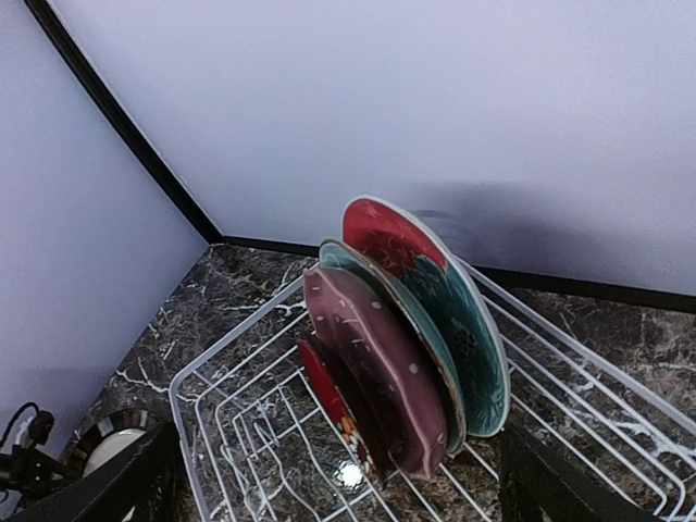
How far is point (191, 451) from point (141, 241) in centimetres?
46.3

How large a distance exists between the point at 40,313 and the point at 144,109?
0.433 meters

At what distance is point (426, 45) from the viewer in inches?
10.70

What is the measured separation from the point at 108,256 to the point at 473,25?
28.58 inches

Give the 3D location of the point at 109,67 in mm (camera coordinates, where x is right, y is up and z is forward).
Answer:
(-415, 351, 525)

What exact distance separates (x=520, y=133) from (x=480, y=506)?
0.328 meters

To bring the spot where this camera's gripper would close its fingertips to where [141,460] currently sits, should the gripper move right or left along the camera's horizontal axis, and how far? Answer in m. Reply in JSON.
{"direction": "left", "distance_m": 0.047}

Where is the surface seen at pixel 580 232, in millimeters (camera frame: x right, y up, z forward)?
(249, 31, 327)

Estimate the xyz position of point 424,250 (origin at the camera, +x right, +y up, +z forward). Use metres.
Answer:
(0.056, 0.007, 0.239)

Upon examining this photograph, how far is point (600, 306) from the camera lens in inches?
12.81

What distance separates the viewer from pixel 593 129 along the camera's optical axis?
24.4 centimetres

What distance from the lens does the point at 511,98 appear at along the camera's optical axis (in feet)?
0.881

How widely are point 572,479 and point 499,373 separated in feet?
0.500

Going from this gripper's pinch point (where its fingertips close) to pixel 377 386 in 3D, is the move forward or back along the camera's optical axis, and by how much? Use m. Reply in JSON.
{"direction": "forward", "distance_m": 0.151}

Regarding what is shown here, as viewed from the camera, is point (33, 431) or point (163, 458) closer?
point (163, 458)

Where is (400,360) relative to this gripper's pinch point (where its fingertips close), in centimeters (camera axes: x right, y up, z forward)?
(3.5, -0.4, 11.1)

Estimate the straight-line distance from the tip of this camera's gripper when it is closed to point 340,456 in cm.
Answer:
29.6

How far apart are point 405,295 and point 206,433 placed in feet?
1.238

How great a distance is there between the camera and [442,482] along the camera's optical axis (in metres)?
0.288

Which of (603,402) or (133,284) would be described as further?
(133,284)

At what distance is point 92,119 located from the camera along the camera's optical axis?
59.1cm

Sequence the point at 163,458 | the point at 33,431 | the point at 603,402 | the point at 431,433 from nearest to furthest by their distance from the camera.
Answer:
1. the point at 163,458
2. the point at 431,433
3. the point at 603,402
4. the point at 33,431

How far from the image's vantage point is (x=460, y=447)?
0.230m

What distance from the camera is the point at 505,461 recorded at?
88 mm

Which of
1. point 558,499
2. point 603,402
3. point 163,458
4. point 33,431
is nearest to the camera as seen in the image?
point 558,499

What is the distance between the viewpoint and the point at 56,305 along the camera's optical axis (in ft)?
1.881

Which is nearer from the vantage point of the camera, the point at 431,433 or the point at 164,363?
the point at 431,433
